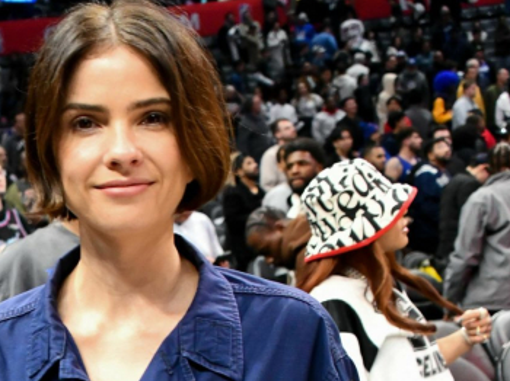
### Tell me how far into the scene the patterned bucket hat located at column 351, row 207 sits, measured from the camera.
It's about 436 cm away.

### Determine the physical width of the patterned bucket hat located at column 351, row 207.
It's about 26 cm across.

